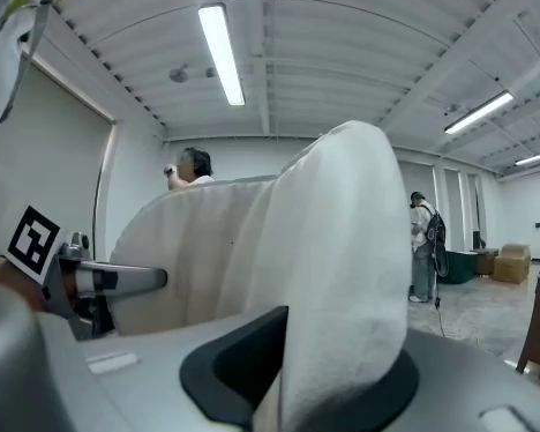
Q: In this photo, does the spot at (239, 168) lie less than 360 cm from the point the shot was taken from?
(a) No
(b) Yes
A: b
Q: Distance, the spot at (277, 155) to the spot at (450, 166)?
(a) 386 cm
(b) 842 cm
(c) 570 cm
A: a
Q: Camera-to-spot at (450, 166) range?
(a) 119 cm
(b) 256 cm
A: b
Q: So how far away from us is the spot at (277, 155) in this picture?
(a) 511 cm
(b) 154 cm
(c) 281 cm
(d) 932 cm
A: c
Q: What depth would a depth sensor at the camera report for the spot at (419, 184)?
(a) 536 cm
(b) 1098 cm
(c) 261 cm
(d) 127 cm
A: c
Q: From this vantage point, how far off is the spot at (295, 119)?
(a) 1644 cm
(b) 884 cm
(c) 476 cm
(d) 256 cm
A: d
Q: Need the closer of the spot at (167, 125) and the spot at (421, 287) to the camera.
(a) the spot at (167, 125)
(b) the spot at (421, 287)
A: b
